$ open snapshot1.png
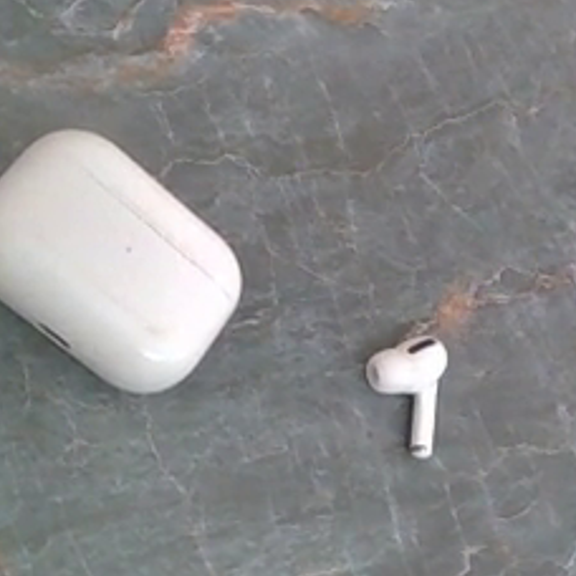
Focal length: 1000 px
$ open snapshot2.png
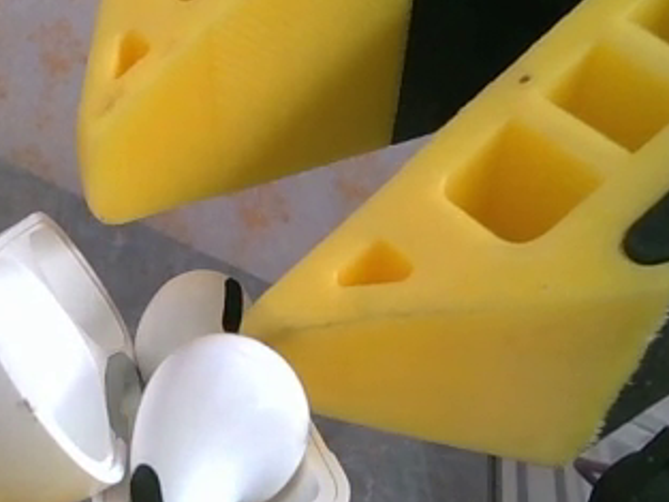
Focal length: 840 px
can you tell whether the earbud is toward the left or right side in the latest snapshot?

left

